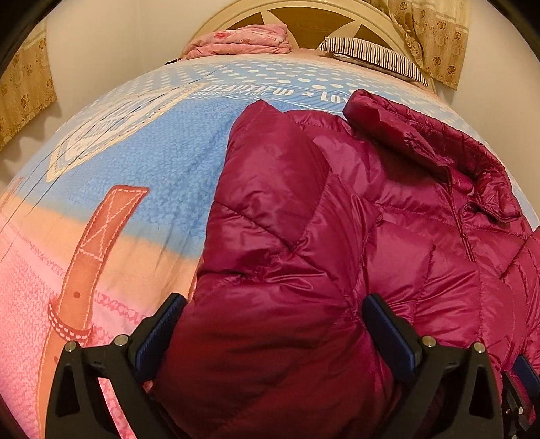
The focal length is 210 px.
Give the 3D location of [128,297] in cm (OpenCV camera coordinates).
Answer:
(-8.5, 4.5, 9.9)

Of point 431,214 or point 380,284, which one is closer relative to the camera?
point 380,284

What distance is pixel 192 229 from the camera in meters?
0.13

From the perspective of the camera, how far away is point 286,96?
30.1 cm

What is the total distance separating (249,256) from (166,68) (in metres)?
1.01

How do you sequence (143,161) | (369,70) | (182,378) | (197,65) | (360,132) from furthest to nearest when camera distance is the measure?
(369,70), (197,65), (143,161), (360,132), (182,378)

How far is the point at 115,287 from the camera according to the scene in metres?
0.10

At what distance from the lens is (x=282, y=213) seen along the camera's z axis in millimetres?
88

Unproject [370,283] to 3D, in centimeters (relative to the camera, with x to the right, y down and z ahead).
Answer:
(5.1, 3.2, 9.6)

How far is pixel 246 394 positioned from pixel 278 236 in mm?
63

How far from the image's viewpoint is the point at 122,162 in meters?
0.18

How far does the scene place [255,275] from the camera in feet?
0.27

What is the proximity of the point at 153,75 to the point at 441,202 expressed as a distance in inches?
37.00

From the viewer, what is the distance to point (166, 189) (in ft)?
0.51

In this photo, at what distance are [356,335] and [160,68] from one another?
1163 mm

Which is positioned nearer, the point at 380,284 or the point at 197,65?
the point at 380,284

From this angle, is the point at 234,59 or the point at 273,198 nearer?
the point at 273,198

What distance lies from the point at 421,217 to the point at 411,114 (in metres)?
0.15

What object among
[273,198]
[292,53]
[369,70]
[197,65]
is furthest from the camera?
[292,53]

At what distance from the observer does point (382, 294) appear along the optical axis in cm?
9.3

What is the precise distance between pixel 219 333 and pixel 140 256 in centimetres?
8.4

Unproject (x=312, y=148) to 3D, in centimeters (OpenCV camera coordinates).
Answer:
(2.3, -4.0, 11.2)

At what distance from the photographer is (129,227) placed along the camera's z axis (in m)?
0.13
